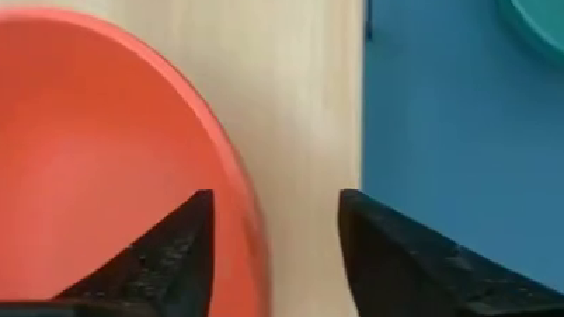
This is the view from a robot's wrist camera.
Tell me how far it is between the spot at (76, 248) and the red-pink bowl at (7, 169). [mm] 38 millimeters.
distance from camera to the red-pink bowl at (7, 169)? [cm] 15.5 centimeters.
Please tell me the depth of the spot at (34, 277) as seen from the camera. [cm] 16.1 centimeters.
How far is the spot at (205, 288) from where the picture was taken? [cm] 9.0 centimeters.
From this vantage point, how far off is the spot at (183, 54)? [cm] 16.3 centimeters.
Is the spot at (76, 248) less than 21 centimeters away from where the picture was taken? Yep.
